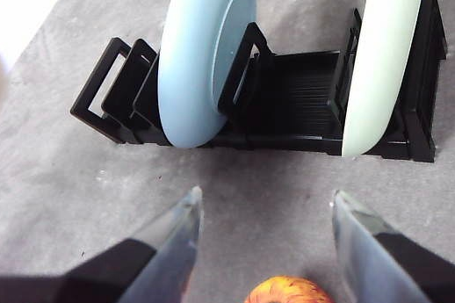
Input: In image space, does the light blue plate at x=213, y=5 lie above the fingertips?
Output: Yes
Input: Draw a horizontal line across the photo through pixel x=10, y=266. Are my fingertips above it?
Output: Yes
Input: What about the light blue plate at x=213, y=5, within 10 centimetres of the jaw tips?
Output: No
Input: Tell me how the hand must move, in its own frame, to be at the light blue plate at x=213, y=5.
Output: Left: 4.1 centimetres, up: 4.8 centimetres and forward: 19.7 centimetres
